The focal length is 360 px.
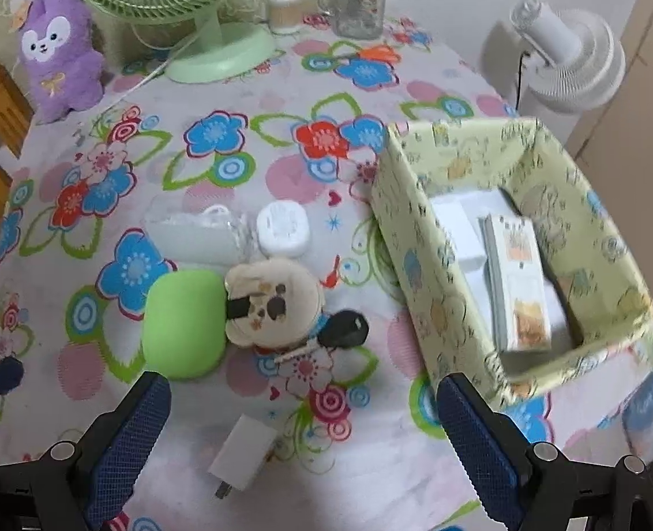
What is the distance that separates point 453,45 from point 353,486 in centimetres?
88.3

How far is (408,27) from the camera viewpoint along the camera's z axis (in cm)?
51.4

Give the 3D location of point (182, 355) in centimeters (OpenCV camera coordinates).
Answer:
(-11.1, 6.9, 25.3)

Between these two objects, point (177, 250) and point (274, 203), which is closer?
point (177, 250)

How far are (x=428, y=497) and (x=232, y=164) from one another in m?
0.352

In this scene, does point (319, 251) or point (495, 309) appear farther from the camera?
point (319, 251)

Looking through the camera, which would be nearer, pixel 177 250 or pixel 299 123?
pixel 177 250

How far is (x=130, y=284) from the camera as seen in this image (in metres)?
0.287

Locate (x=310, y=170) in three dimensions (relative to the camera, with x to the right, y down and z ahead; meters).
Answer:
(-0.015, -0.094, 0.346)

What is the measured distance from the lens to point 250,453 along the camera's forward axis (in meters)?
0.195

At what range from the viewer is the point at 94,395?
0.238 meters

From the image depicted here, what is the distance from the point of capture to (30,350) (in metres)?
0.252

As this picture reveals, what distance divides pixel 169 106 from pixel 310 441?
42.6 cm

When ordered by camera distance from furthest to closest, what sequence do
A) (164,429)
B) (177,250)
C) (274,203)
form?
1. (274,203)
2. (177,250)
3. (164,429)

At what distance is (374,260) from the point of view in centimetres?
30.0

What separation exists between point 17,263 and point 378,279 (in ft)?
1.307

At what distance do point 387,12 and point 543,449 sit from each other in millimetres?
717

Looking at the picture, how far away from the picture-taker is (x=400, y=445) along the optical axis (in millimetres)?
230

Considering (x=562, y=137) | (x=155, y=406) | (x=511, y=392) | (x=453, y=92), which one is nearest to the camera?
(x=155, y=406)

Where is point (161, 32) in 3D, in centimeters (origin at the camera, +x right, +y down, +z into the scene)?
(-27.4, -40.4, 46.5)

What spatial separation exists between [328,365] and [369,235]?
0.390ft

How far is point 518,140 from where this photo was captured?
268 millimetres

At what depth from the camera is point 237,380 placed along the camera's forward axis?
0.252 metres
